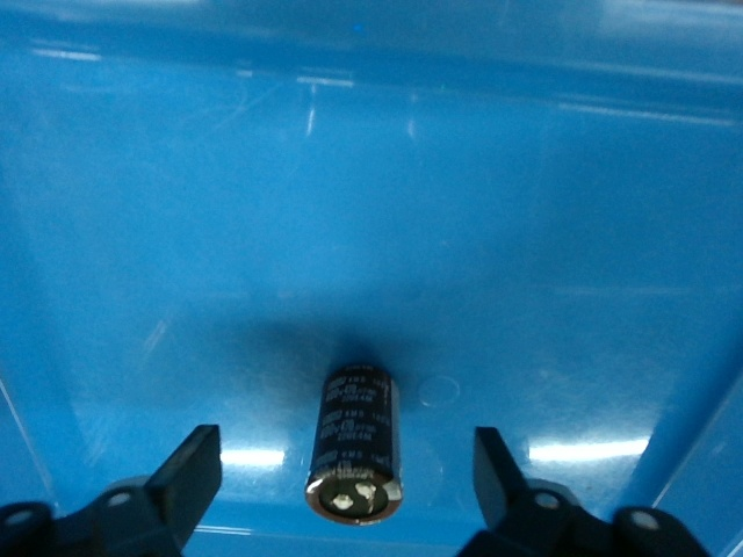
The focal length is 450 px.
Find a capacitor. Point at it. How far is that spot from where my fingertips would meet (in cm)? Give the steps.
Where the fingertips would meet: pixel (346, 453), depth ≈ 16.4 cm
Capacitor: pixel (354, 446), depth ≈ 13.8 cm
Forward = object depth − fingertip depth = 13.8 − 16.4 = -2.6 cm
Right of the fingertips ≈ 0.4 cm
Down from the fingertips ≈ -1.2 cm
Total distance = √(forward² + right² + down²) = √((-2.6)² + 0.4² + (-1.2)²) = 2.9 cm
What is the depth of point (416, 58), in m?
0.115
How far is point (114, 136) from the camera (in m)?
0.127
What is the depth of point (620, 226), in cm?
14.1
